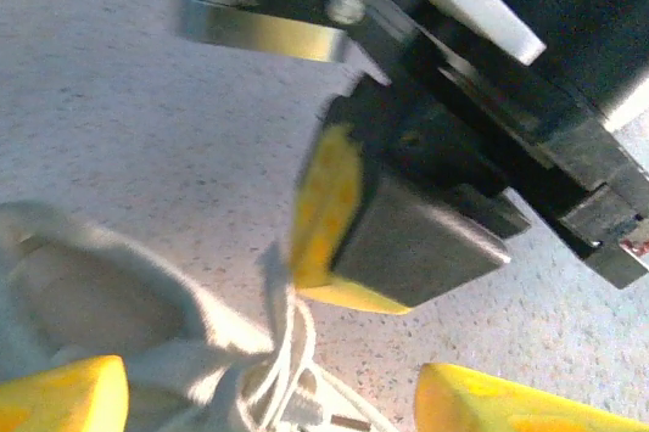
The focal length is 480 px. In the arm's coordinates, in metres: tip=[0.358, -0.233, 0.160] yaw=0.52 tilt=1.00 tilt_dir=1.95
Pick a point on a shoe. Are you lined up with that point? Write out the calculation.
Shoe: pixel (238, 421)
Spot straight below the gripper: (232, 418)
Error right in the picture: about 0.001 m
Error up in the picture: about 0.000 m
Picture right, in the arm's axes = (cos(yaw), sin(yaw)) = (cos(0.52), sin(0.52)) = (0.868, 0.497)
Picture up, in the arm's axes = (-sin(yaw), cos(yaw)) = (-0.497, 0.868)
Move = error right * picture right + error up * picture up = 0.001 * (0.868, 0.497) + 0.000 * (-0.497, 0.868) = (0.001, 0.000) m
Goal = tip + move = (0.358, -0.233) + (0.001, 0.000) = (0.359, -0.233) m
Length of the move = sqrt(0.001^2 + 0.000^2) = 0.001 m
Lined up (within 0.02 m)? 0.001 < 0.02, so yes
